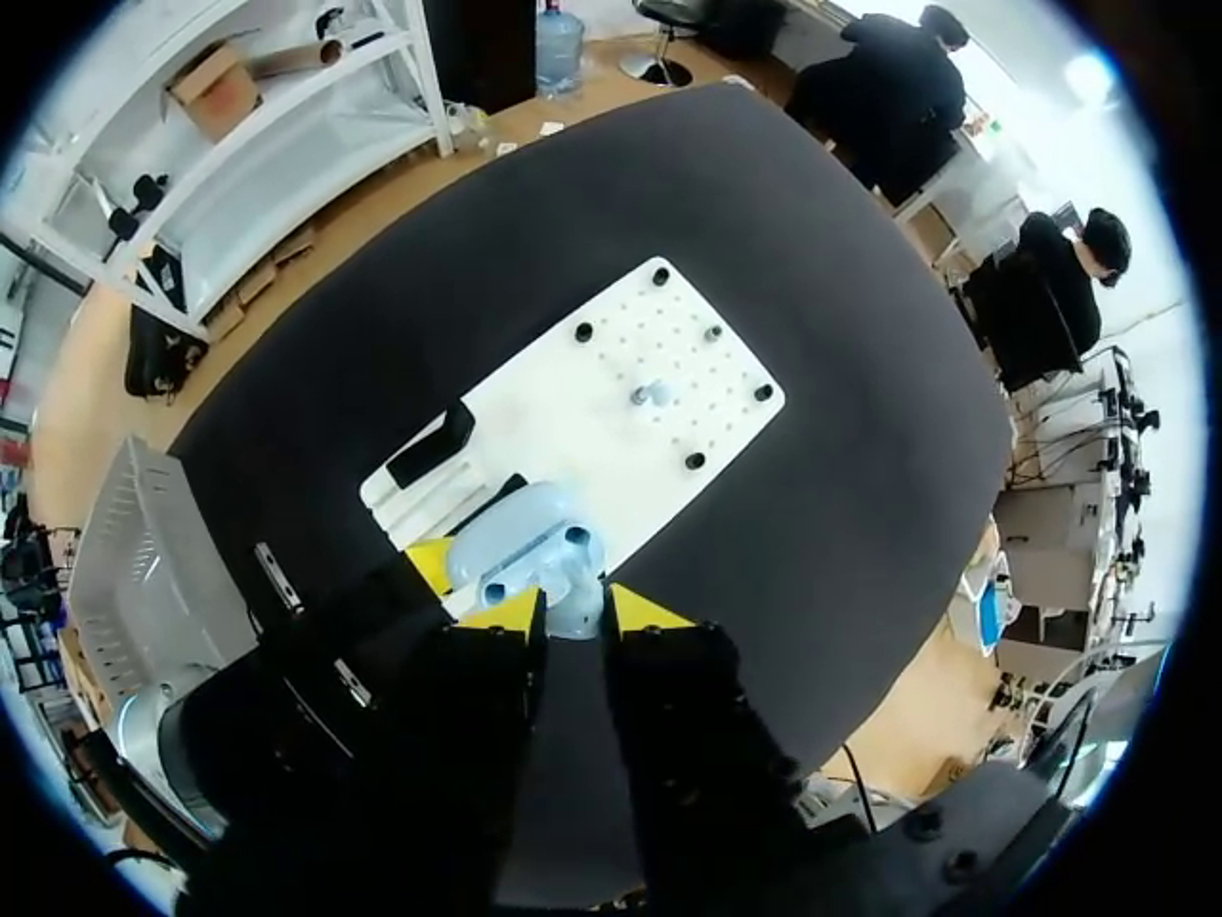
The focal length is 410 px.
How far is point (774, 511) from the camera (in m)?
0.289
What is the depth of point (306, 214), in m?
0.927
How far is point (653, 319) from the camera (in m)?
0.296
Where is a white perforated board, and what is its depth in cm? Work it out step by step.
Pixel: (558, 419)
Edges: (504, 366), (649, 538)
Apparent span = sqrt((649 - 504)^2 + (538 - 366)^2) = 225 px
True span ≈ 15.8 cm
Distance = focal length * true span / apparent span = 410 * 15.8 / 225 = 28.8 cm
